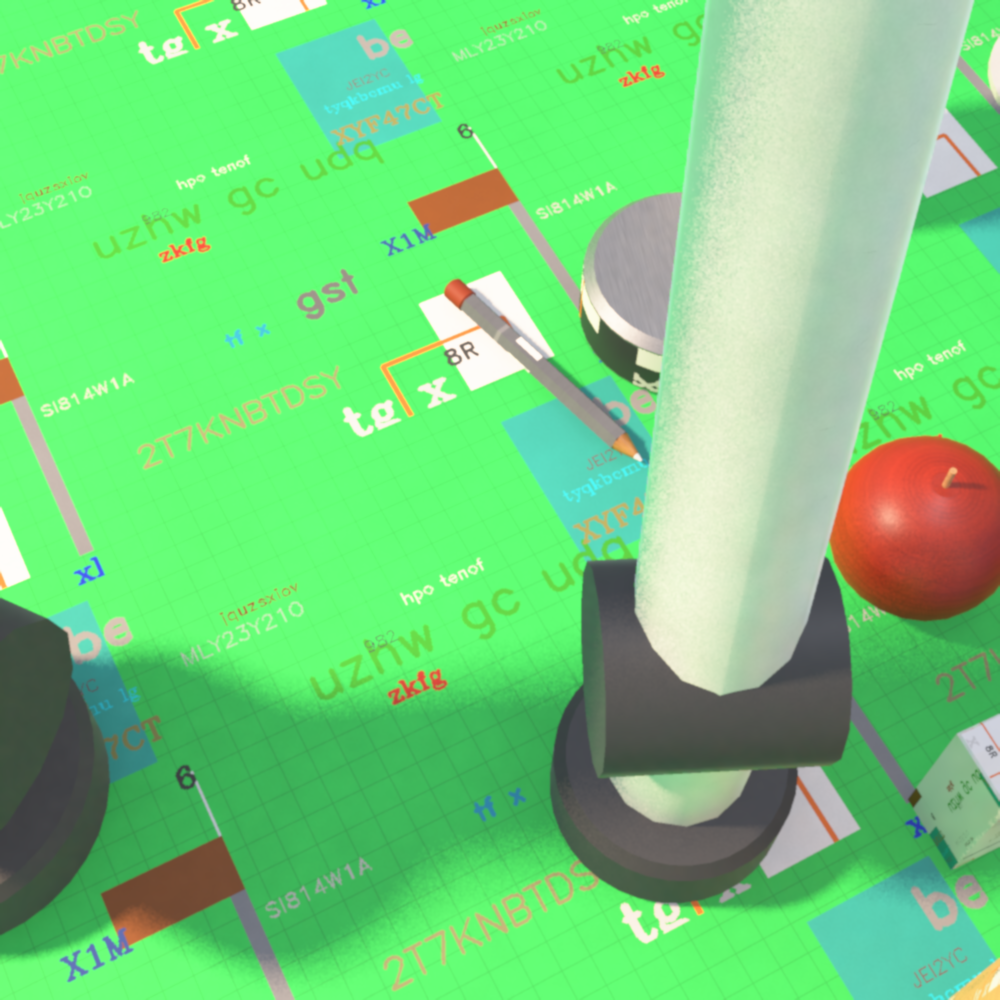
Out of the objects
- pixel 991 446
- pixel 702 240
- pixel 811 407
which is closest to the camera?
pixel 702 240

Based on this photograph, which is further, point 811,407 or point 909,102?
point 811,407

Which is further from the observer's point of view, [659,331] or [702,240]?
[659,331]

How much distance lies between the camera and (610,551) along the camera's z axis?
0.61m

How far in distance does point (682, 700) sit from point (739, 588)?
51 mm

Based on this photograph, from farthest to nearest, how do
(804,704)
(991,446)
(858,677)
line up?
(991,446) > (858,677) > (804,704)

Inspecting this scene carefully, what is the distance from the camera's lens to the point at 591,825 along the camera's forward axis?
1.724 feet

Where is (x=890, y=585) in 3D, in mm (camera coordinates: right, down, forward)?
(139, 30, 565)

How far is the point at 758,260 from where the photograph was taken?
32.0 cm

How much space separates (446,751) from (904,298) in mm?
282

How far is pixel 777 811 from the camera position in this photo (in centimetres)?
52.9

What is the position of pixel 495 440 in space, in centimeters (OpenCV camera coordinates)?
(-0.2, -2.4, 63.9)

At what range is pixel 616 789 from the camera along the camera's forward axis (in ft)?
1.74

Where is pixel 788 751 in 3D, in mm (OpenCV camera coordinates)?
(82, 71, 450)

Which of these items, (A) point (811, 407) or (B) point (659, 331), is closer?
(A) point (811, 407)

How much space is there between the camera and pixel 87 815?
534mm

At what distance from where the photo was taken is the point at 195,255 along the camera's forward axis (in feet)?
2.23

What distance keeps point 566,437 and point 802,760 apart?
220 millimetres

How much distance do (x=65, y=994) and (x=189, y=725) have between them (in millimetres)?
101

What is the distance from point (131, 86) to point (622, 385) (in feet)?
0.90

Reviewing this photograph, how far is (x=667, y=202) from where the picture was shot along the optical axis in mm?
656

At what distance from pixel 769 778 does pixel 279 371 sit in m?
0.26

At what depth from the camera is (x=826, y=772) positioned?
0.57 m
